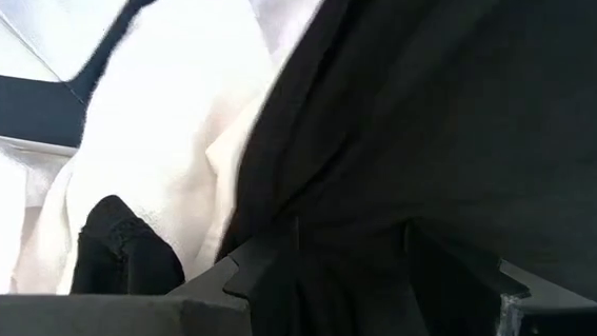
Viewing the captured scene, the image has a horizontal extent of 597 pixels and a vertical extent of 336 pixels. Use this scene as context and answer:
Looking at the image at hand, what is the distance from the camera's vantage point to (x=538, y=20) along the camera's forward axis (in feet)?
0.339

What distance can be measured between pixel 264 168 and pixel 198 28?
0.173 ft

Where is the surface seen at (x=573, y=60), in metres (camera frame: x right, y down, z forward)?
(0.087, -0.034, 0.104)

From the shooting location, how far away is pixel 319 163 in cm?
10.5

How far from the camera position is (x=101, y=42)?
4.55 inches

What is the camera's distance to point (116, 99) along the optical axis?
0.366 feet

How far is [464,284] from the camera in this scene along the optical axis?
67 millimetres

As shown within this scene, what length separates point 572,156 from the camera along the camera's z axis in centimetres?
10.6

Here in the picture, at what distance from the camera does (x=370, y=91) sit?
4.20 inches

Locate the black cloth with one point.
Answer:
[338,275]

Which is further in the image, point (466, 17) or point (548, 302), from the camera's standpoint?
point (466, 17)

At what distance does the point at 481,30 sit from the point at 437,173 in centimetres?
4.7

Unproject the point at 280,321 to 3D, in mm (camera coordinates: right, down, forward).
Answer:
(-4, 38, 83)

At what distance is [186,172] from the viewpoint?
0.337ft

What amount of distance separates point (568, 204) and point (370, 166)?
0.066 meters

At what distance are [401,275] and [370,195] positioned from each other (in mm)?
28

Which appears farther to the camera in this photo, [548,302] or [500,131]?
[500,131]
